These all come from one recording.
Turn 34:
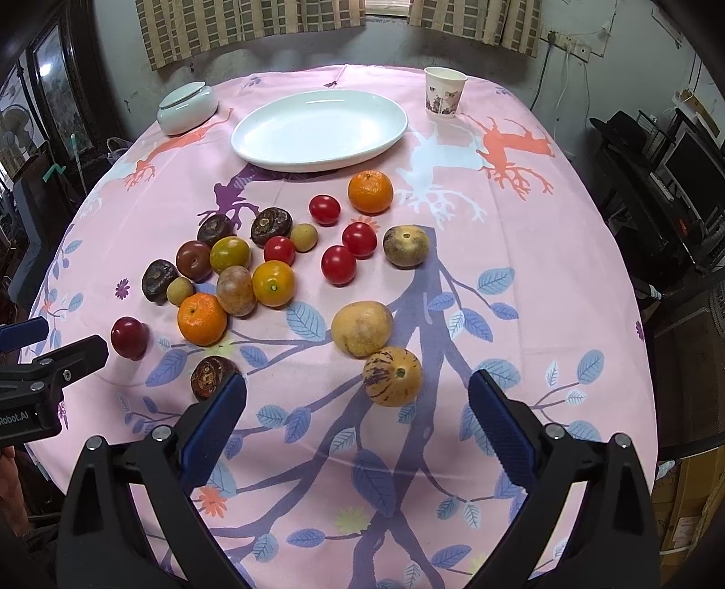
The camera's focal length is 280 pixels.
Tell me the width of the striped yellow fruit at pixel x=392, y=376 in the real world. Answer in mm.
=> About 40 mm
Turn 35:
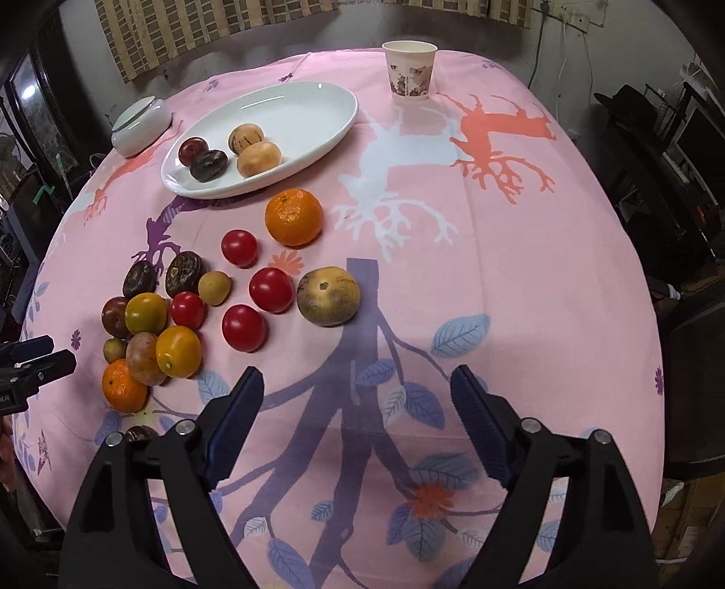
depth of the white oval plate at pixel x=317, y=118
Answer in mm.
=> About 305 mm
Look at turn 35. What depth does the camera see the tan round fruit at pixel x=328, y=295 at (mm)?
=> About 172 mm
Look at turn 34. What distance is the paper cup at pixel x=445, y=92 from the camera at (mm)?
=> About 344 mm
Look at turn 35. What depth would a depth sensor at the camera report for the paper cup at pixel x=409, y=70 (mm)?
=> About 265 mm
